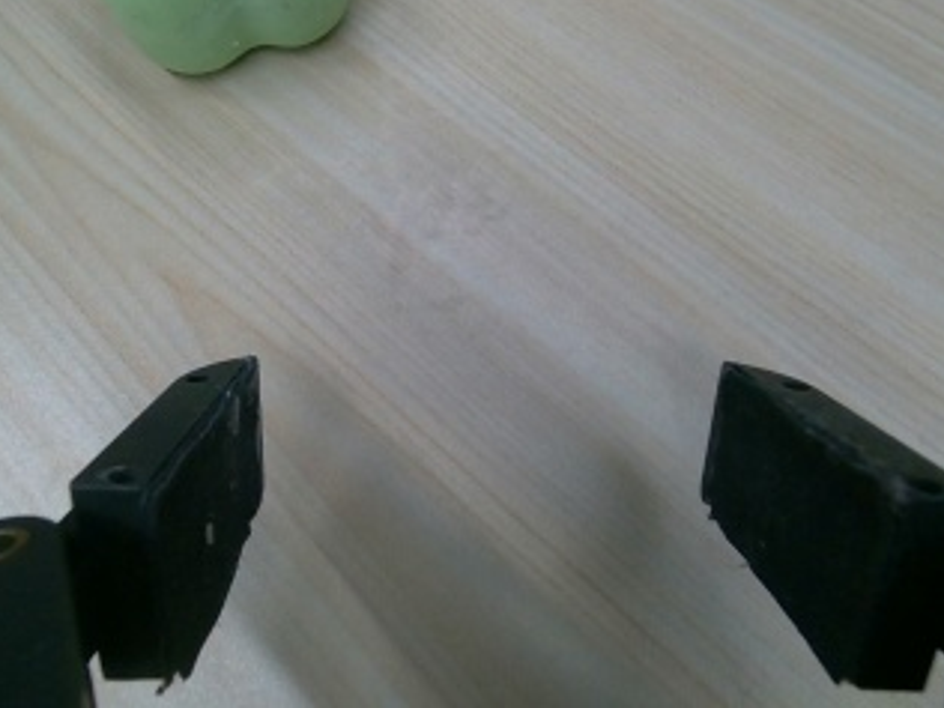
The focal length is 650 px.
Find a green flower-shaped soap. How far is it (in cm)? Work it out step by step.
Pixel: (228, 22)
Edge pixels: (126, 34), (327, 34)
Apparent span = 327 - 126 = 201 px
Physical span ≈ 4.1 cm
Depth = focal length · physical span / apparent span = 650 · 4.1 / 201 = 13.3 cm
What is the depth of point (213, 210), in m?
0.138
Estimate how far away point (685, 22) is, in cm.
14.9
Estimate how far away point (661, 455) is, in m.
0.121
